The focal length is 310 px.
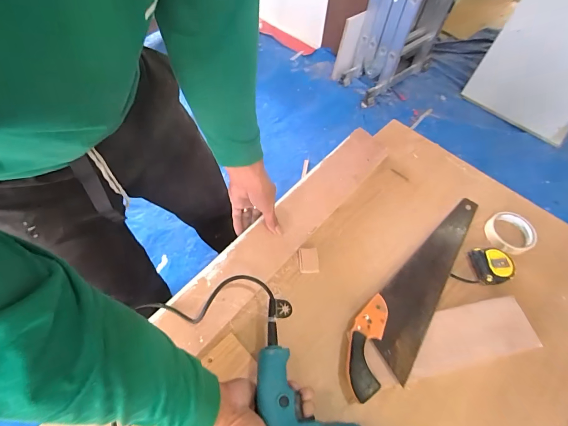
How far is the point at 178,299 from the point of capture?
536 millimetres

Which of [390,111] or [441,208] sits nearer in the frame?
[441,208]

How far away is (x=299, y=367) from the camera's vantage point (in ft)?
1.709

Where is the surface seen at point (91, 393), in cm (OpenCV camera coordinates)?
(-16.1, 15.1, 25.9)

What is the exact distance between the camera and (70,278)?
0.268 meters

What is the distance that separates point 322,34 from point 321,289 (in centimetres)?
180.4

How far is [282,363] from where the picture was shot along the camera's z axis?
0.452 meters

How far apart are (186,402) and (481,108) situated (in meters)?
2.002

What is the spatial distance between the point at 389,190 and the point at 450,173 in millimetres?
173

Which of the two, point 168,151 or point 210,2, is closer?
point 210,2

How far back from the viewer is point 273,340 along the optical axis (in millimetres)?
473

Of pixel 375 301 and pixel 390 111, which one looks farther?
pixel 390 111

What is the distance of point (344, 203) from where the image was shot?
68.9 centimetres

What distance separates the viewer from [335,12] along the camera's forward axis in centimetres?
171.3

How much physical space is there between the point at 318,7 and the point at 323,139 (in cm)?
86.7

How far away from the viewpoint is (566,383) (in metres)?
0.509

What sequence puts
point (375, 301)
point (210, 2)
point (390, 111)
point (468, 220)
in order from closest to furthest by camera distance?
point (210, 2)
point (375, 301)
point (468, 220)
point (390, 111)

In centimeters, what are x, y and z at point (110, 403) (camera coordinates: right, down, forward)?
(-15.3, 16.8, 27.4)

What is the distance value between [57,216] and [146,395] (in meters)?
0.321

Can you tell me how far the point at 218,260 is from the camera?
0.577 m

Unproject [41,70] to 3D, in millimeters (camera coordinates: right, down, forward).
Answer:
(-174, -102, 223)

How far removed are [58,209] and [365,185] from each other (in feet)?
1.919

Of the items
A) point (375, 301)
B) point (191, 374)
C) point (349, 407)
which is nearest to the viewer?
point (191, 374)
